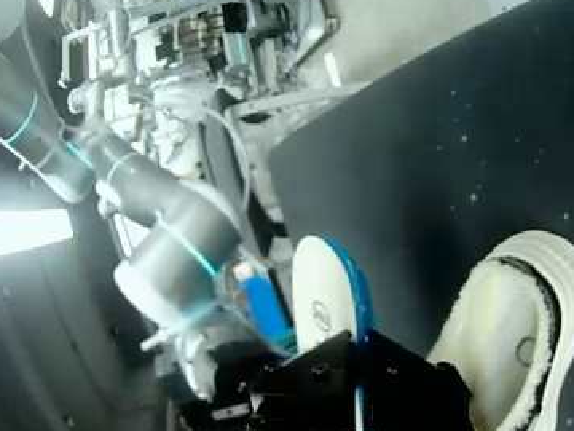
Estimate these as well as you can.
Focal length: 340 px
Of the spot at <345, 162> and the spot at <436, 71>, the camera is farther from the spot at <345, 162>.
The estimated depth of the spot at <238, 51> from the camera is 285.3 centimetres.
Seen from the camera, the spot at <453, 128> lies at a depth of 21.1 centimetres.
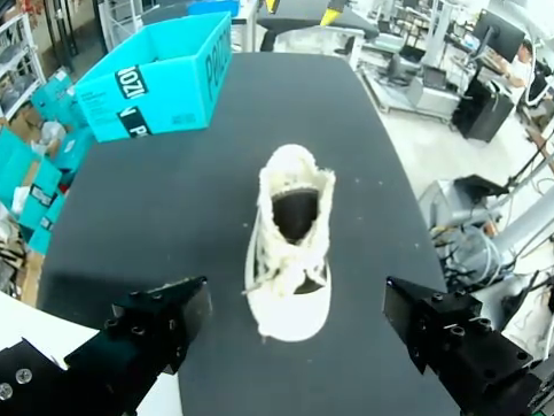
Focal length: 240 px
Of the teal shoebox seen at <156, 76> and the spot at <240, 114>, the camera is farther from the spot at <240, 114>.
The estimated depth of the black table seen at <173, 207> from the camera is 35.3 centimetres.
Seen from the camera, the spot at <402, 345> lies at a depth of 25.2 centimetres.
